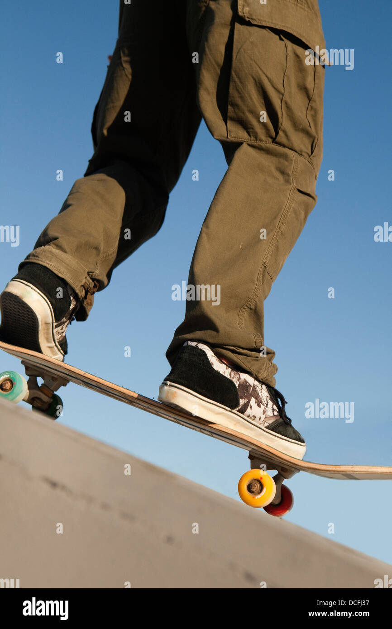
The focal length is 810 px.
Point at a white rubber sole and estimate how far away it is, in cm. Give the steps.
Pixel: (226, 417)
Edges: (159, 387), (304, 453)
Apparent size = sqrt((304 - 159)**2 + (453 - 387)**2) = 159 px
Real size ~ 23.8 cm
Depth = focal length * real size / apparent size = 810 * 23.8 / 159 = 121.2 cm
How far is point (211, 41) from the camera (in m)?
1.265
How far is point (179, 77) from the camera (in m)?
1.475
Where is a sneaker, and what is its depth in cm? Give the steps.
Pixel: (230, 398)
Edges: (173, 364), (305, 444)
Apparent size = sqrt((305 - 173)**2 + (444 - 364)**2) = 154 px
Real size ~ 23.2 cm
Depth = focal length * real size / apparent size = 810 * 23.2 / 154 = 122.0 cm
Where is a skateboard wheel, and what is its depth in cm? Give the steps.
Pixel: (256, 488)
Edges: (242, 474), (270, 501)
Apparent size = sqrt((270 - 242)**2 + (501 - 474)**2) = 39 px
Real size ~ 6.1 cm
Depth = focal length * real size / apparent size = 810 * 6.1 / 39 = 126.7 cm
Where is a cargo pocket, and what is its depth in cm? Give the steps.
Pixel: (112, 90)
Edges: (96, 143), (126, 45)
Apparent size = sqrt((126 - 96)**2 + (143 - 45)**2) = 102 px
Real size ~ 18.4 cm
Depth = focal length * real size / apparent size = 810 * 18.4 / 102 = 146.1 cm
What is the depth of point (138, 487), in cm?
79.4
